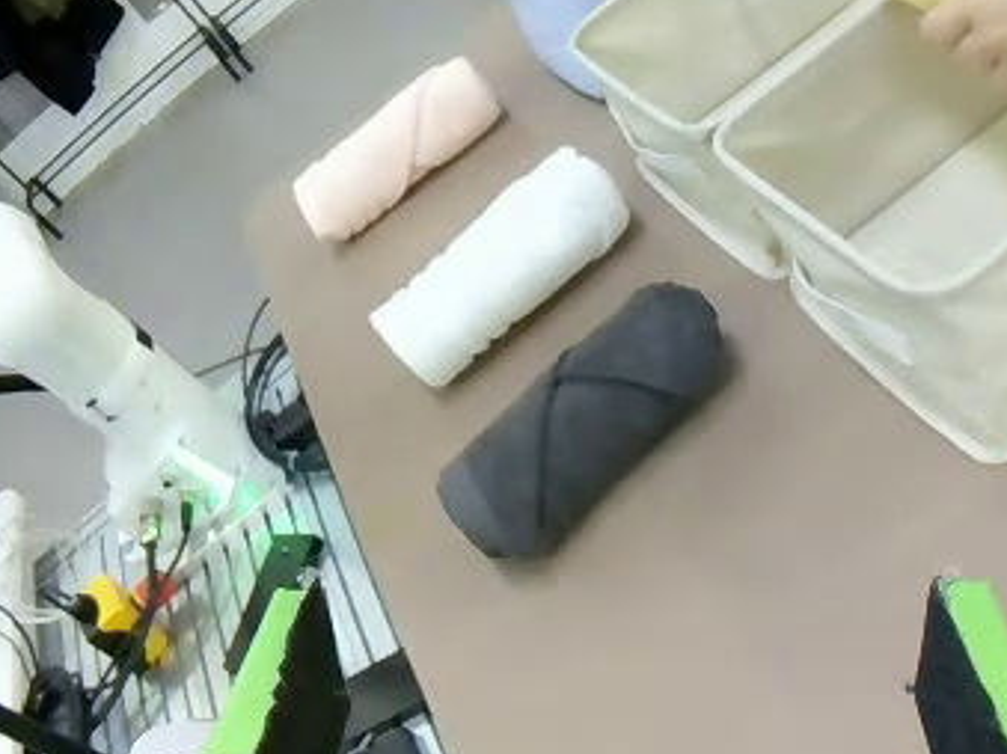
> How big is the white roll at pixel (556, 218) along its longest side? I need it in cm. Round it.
That's around 21 cm.
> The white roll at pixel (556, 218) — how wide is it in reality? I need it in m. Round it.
Around 0.08 m, I'd say.
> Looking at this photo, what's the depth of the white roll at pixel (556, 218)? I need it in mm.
799 mm from the camera.
